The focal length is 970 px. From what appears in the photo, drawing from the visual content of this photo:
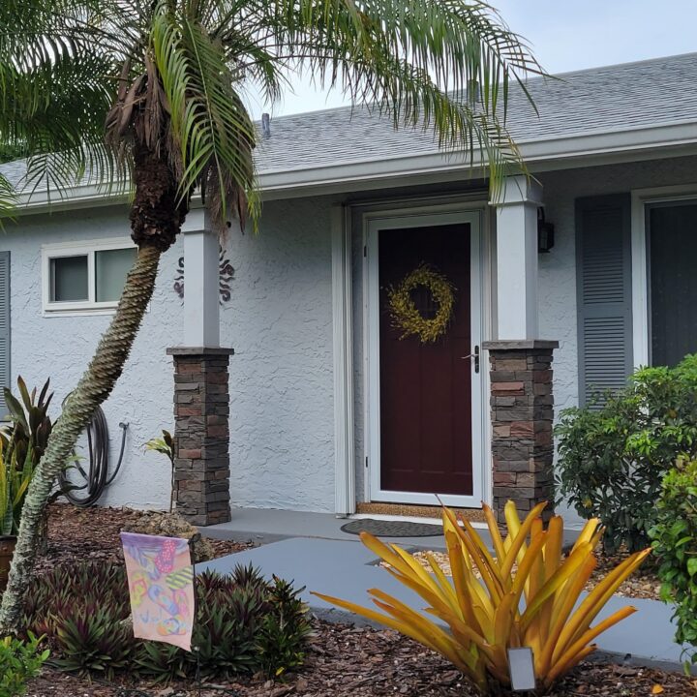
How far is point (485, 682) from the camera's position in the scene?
3957 millimetres

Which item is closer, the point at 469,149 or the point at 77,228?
the point at 469,149

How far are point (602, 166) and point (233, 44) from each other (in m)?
3.17

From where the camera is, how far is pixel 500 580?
12.7ft

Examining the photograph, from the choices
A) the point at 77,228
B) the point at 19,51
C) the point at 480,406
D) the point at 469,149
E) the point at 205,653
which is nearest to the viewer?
the point at 205,653

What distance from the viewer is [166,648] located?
4406mm

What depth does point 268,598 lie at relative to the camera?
470 centimetres

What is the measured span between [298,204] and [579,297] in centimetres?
269

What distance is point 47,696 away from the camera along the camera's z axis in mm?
4215

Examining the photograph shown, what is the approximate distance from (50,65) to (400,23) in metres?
2.24

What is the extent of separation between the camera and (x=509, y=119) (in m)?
7.86

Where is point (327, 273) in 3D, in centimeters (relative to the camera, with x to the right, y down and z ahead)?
(-18, -66, 852)

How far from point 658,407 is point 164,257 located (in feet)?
16.6

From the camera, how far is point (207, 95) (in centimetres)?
477

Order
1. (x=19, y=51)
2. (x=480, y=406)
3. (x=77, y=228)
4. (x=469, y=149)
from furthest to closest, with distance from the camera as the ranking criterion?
(x=77, y=228), (x=480, y=406), (x=469, y=149), (x=19, y=51)

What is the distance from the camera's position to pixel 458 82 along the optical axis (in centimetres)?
520

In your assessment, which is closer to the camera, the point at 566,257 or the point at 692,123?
the point at 692,123

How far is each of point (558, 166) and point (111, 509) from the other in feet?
17.4

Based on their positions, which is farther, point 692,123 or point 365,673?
point 692,123

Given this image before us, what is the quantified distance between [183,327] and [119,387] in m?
1.13

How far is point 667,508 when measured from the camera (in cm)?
377

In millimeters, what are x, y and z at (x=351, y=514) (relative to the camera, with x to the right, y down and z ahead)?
(29, 1406, 8227)

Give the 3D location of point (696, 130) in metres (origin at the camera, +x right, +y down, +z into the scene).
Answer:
(2.23, -1.40, 6.23)
